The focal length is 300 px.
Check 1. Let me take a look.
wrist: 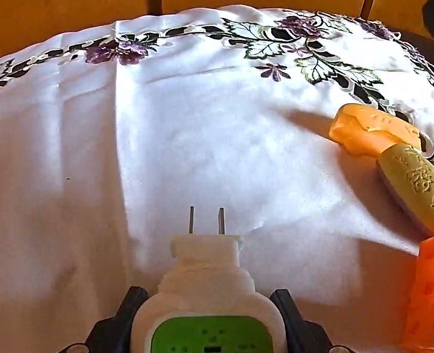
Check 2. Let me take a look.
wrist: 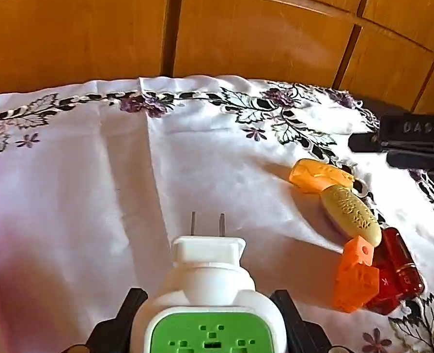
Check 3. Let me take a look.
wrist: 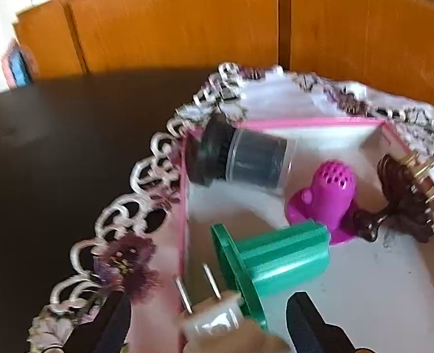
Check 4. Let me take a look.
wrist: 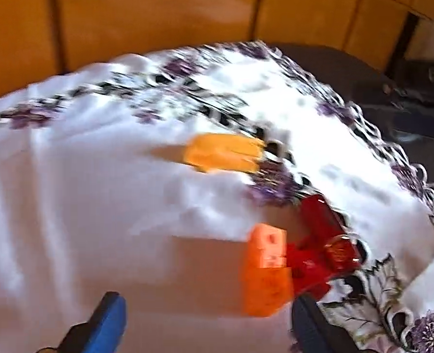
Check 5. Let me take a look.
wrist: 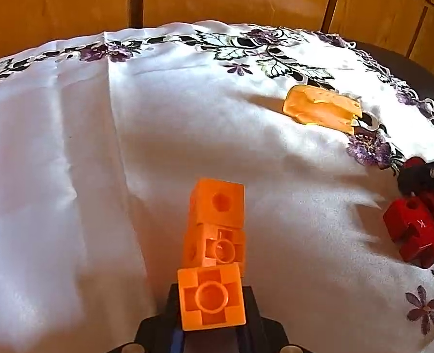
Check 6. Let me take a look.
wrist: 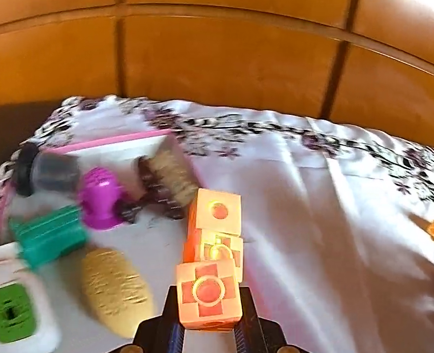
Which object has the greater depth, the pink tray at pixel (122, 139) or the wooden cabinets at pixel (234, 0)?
The wooden cabinets
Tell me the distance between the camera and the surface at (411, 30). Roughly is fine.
~43 cm
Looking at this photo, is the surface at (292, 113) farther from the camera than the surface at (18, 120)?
Yes
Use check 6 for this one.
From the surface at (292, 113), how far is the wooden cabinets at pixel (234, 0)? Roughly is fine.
~24 cm
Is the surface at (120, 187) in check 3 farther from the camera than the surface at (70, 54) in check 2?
No
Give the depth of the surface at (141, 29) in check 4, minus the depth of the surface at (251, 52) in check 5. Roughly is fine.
12 cm
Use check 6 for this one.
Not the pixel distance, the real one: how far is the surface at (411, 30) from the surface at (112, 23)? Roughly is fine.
~54 cm
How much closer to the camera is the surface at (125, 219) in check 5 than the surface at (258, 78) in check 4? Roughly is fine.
27 cm
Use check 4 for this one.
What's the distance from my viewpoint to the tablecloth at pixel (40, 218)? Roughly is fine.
~21 cm
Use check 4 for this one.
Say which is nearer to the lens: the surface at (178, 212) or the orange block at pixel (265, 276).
The orange block at pixel (265, 276)
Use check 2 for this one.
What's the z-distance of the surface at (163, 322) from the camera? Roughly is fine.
~8 cm
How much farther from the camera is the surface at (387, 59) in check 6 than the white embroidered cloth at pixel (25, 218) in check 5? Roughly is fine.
34 cm
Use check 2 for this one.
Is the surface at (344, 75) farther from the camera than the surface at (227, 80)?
Yes
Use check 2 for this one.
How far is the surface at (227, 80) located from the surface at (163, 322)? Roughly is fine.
~44 cm
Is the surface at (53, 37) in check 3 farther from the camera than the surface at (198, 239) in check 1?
Yes
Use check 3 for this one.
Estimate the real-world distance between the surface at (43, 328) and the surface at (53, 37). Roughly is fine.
~58 cm
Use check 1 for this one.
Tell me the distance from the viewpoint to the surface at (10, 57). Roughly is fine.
~26 cm
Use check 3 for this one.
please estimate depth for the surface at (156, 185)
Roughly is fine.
~25 cm
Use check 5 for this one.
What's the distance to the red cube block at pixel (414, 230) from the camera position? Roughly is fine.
~15 cm
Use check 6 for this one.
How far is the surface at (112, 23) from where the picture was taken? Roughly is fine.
~44 cm
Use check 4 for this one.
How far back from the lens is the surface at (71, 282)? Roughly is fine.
~18 cm
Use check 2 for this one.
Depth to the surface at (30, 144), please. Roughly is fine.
~27 cm
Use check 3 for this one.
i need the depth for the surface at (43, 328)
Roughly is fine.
~16 cm
